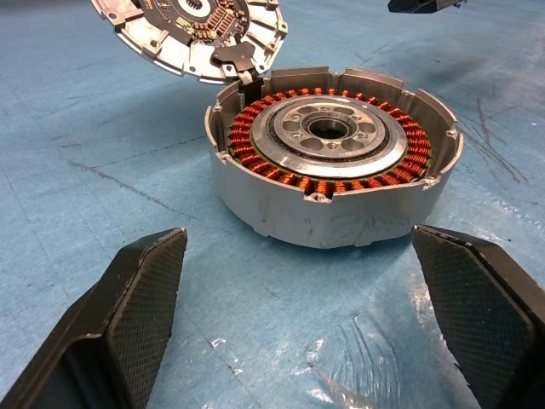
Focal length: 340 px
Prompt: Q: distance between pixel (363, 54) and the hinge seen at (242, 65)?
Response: 16 centimetres

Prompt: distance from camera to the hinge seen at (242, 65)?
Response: 15 centimetres

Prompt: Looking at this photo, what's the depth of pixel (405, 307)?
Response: 11 centimetres

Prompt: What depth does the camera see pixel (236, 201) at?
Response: 12 centimetres

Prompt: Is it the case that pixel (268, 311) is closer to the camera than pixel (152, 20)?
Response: Yes

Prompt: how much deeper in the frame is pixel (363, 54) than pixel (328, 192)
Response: 15 centimetres

